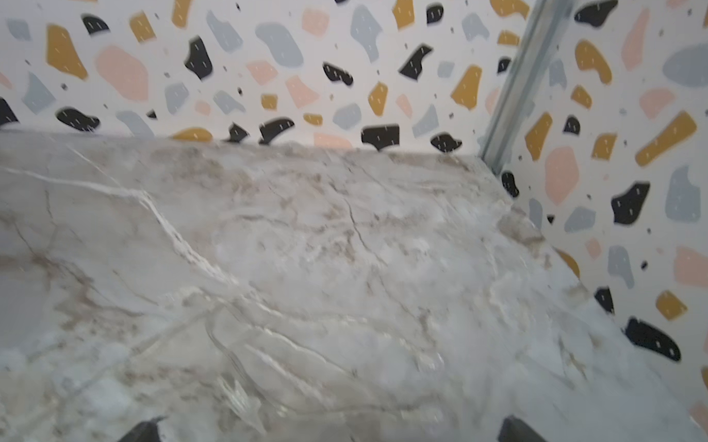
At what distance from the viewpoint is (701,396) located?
11.29 inches

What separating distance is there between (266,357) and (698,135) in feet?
1.24

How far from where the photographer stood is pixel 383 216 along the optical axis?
364 millimetres

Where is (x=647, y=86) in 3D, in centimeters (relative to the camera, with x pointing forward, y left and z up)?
(34.6, -26.8, 11.4)

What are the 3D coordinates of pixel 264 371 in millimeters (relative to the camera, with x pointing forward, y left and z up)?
(213, 58, -90)

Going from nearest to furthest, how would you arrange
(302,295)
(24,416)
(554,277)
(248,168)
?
(24,416) < (302,295) < (554,277) < (248,168)

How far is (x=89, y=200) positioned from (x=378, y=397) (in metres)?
0.31

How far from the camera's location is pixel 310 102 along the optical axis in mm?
467

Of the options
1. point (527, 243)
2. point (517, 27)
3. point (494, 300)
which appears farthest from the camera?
point (517, 27)

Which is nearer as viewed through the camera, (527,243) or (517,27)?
(527,243)

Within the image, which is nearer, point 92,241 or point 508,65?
point 92,241

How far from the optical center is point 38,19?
36.8 cm

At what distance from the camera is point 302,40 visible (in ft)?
1.39

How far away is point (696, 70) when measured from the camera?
0.31 metres

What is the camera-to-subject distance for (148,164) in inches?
14.62

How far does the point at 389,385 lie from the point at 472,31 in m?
0.41

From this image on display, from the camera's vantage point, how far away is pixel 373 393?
0.21 m

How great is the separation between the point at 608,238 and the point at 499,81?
0.773ft

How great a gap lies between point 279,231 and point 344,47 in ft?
0.80

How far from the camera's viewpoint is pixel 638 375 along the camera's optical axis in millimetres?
259

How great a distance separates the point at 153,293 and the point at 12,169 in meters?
0.23

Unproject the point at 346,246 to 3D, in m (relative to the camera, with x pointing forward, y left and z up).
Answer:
(0.319, 0.008, -0.023)

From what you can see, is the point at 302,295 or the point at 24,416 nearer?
the point at 24,416
